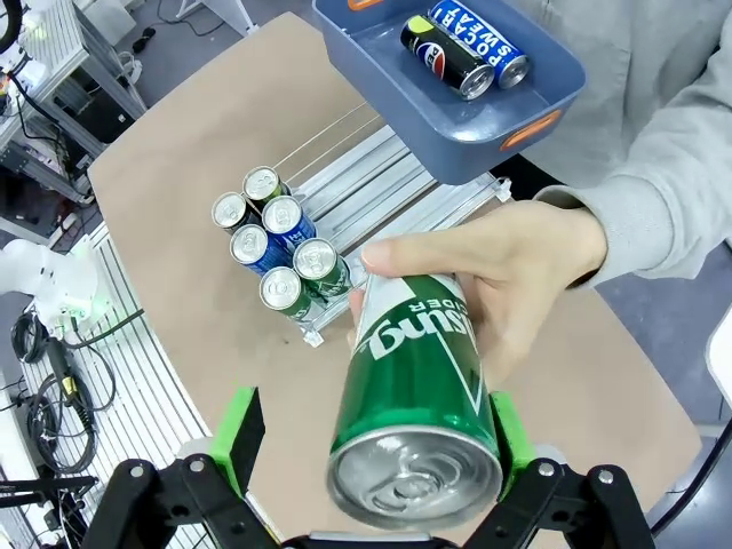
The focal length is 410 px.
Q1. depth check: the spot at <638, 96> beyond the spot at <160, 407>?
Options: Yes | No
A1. No

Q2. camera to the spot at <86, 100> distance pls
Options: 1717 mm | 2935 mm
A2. 1717 mm

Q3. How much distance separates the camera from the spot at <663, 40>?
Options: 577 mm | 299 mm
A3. 299 mm

